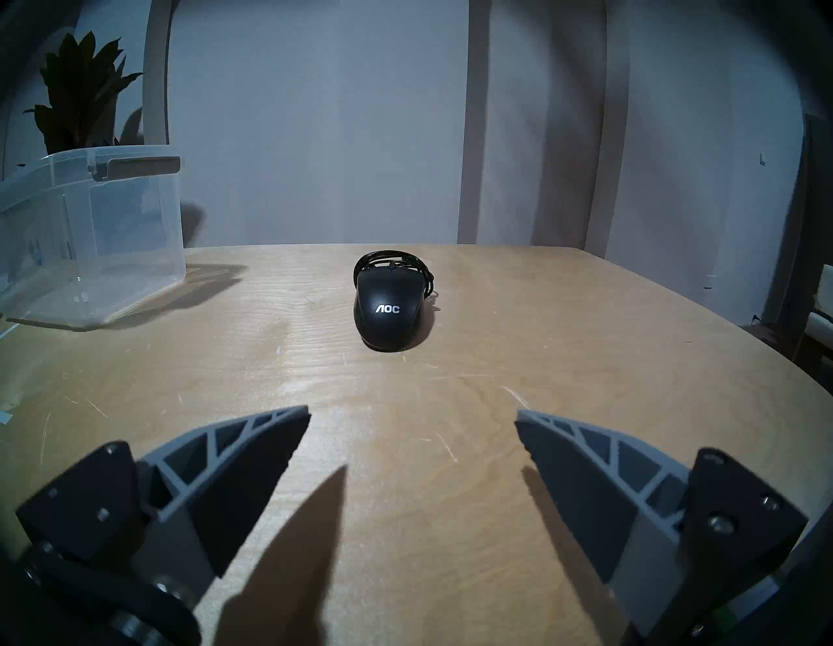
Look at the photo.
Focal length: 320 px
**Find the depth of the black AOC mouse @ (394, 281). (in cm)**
Around 25.2 cm.

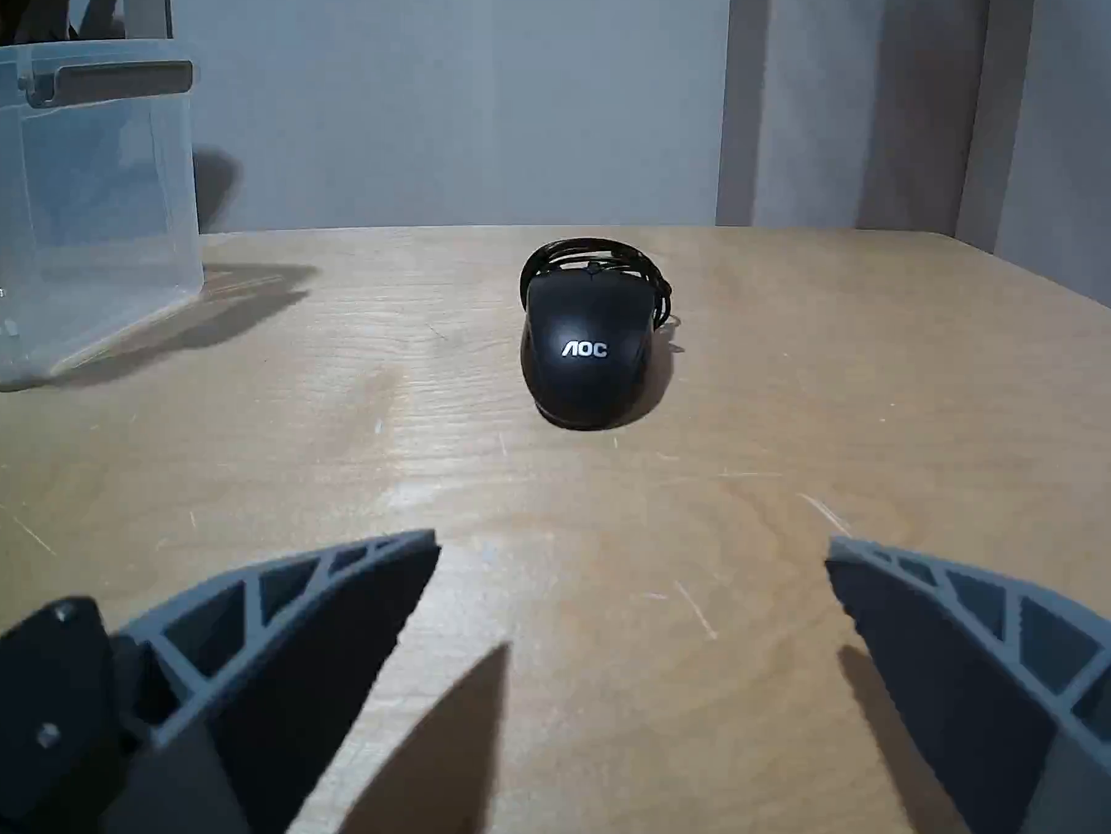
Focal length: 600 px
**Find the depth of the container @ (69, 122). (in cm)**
Around 24.1 cm.

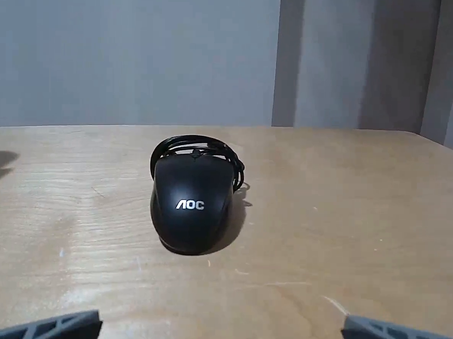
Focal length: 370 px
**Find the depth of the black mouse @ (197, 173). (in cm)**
Around 25.2 cm.

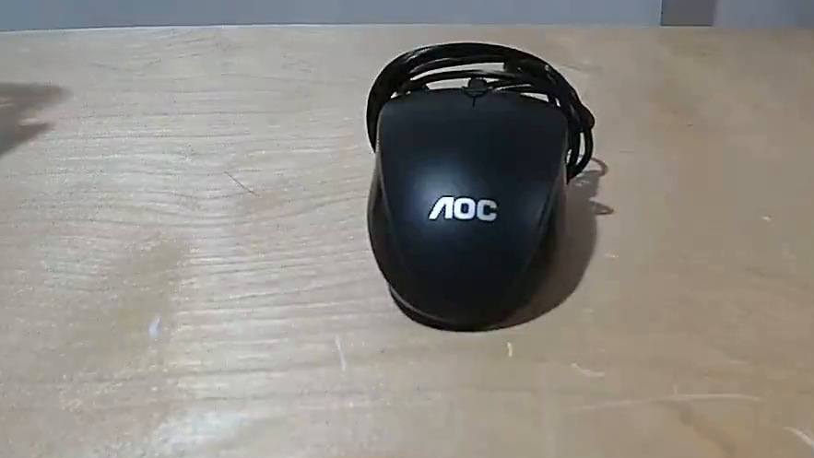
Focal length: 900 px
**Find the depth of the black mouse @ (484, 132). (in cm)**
Around 25.2 cm.

